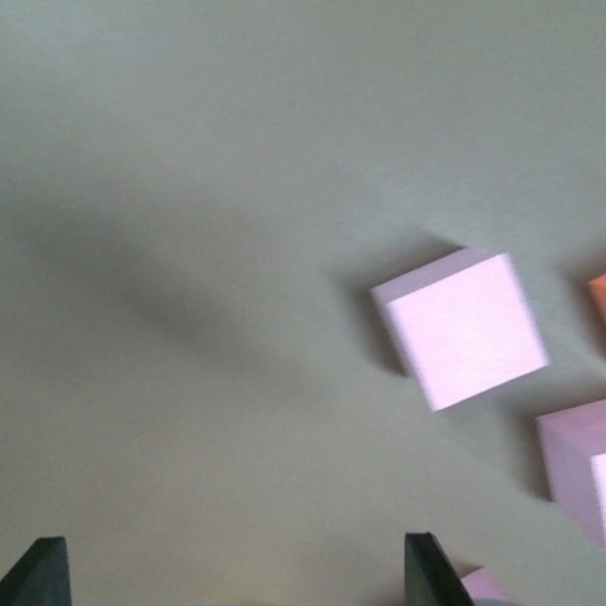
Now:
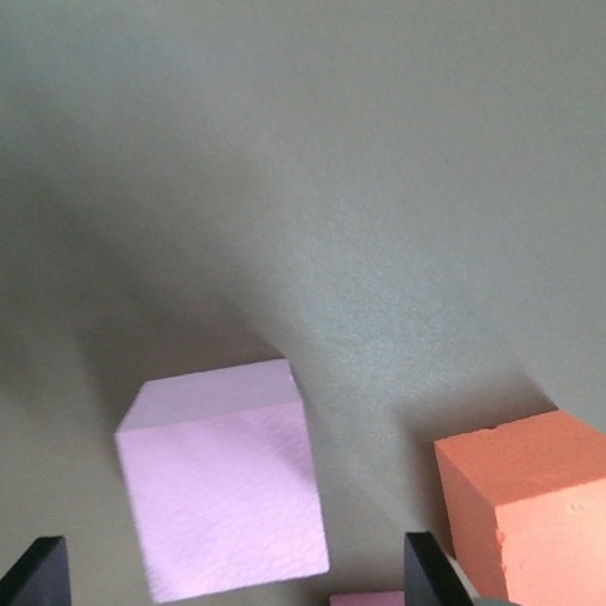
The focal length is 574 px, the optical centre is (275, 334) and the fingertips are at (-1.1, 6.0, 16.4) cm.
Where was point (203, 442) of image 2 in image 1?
[444, 296]
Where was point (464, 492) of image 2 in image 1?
out of view
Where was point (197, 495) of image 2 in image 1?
[448, 332]
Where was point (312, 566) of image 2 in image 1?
[533, 364]
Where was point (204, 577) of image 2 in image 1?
[463, 386]
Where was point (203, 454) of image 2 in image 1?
[446, 304]
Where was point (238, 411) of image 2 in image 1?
[462, 270]
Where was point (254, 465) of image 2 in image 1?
[480, 303]
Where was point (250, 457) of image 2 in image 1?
[476, 299]
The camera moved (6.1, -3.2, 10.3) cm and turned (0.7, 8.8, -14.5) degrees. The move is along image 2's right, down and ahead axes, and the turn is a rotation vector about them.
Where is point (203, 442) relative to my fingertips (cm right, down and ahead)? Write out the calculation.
Same point in image 1: (444, 296)
Lens distortion: small
With the camera's turn undone = (444, 296) rotated by (-0.7, -8.8, 14.5) degrees = (356, 335)
Shift in x = 356 - 203 = 153 px
Pixels from centre = 356 - 275 = 81 px
Depth = (focal length × move right - pixels from centre × move ahead) / shift = (574 × 6.1 - 81 × 10.3) / 153 = (3501.4 - 834.3) / 153 = 2667.1 / 153 = 17.4 cm
Right of the camera = (x - centre x) × depth / focal length = (203 - 275) × 17.4 / 574 = -2.2 cm
Down from the camera = (y - centre y) × depth / focal length = (442 - 334) × 17.4 / 574 = 3.3 cm
From the fingertips = (right, down, depth) - fingertips = (-2.2, 3.3, 17.4) - (-1.1, 6.0, 16.4) = (-1.1, -2.7, 1.0) cm
Would the fingertips close on that exact spot? no
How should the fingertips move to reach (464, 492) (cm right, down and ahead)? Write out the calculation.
Same point in image 1: out of view, so can't triangulate
Estimated depth ≈ 21.9 cm
Right of the camera = (x - centre x) × depth / focal length = (464 - 275) × 21.9 / 574 = 7.2 cm
Down from the camera = (y - centre y) × depth / focal length = (492 - 334) × 21.9 / 574 = 6.0 cm
From the fingertips = (right, down, depth) - fingertips = (7.2, 6.0, 21.9) - (-1.1, 6.0, 16.4) = (8.3, 0.0, 5.5) cm
Would the fingertips close on that exact spot? no
